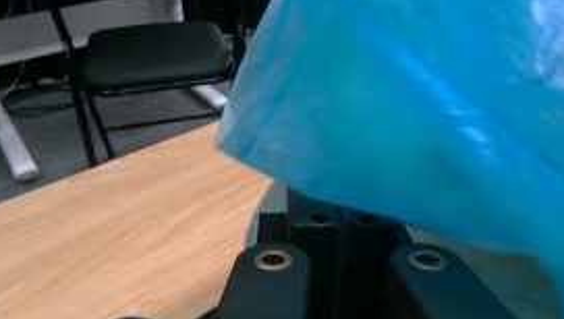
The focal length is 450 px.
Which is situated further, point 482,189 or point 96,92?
point 96,92

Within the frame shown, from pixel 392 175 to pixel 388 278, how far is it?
2.2 centimetres

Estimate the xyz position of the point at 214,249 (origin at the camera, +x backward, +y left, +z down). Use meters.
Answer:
(-0.365, 0.055, 0.074)

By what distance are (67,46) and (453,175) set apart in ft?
3.796

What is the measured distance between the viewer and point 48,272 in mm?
345

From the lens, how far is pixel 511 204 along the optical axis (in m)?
0.084

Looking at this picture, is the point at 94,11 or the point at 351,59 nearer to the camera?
the point at 351,59

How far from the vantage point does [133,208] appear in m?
0.408

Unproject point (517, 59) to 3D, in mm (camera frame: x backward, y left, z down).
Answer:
(-86, -45, -19)

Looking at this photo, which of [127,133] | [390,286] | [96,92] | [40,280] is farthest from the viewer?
[127,133]

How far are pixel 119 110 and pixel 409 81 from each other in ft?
6.032

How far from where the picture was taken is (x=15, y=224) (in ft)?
1.275

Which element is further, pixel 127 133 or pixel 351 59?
pixel 127 133

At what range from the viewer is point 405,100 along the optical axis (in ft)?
0.283

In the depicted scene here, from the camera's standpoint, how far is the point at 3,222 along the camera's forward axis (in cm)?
39.2

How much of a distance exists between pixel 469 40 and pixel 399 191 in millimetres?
32

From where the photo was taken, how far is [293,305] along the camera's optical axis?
0.061 metres

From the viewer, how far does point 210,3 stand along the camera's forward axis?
220.6 cm

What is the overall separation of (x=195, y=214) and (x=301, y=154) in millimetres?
321

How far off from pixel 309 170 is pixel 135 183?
37.7 centimetres

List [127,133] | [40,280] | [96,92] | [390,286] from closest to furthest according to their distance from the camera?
[390,286] → [40,280] → [96,92] → [127,133]

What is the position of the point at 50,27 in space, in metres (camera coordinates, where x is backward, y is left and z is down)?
(-1.670, 0.853, -0.485)

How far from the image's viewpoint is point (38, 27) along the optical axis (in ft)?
5.403
